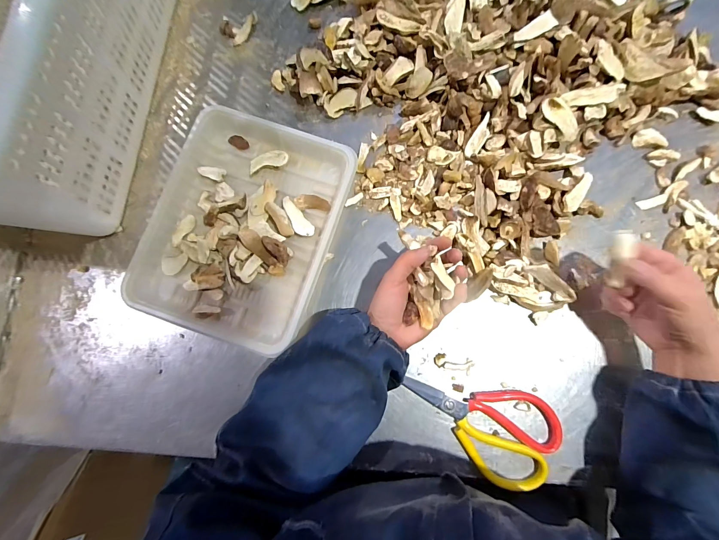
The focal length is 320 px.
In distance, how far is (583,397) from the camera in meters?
0.367

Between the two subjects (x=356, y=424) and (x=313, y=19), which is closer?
(x=356, y=424)

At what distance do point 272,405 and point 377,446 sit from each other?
0.134 metres

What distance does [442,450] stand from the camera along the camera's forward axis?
0.362 m

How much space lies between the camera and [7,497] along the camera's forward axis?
0.557 meters

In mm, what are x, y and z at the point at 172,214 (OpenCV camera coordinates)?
(-223, -66, 380)

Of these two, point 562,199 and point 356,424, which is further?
point 562,199

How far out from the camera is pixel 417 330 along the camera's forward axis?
33.6 cm

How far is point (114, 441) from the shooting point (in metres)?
0.368

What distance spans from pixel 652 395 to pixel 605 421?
0.240ft

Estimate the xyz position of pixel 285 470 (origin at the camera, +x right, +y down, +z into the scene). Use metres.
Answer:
(-0.069, 0.187, 0.296)

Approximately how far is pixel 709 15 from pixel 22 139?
828 millimetres

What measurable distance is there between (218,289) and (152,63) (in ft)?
1.016

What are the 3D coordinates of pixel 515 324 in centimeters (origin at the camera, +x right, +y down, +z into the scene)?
(18.7, 6.6, 38.1)

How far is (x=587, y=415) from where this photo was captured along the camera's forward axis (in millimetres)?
363

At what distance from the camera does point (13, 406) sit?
1.259 feet

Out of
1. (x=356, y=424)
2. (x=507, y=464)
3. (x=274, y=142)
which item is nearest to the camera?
(x=356, y=424)

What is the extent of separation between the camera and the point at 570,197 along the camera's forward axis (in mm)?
371

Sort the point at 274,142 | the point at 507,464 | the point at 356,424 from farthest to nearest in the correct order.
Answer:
the point at 274,142 > the point at 507,464 > the point at 356,424

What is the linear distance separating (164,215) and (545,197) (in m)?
0.453

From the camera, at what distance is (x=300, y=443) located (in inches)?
11.98

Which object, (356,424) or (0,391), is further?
(0,391)

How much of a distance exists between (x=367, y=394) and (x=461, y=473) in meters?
0.157
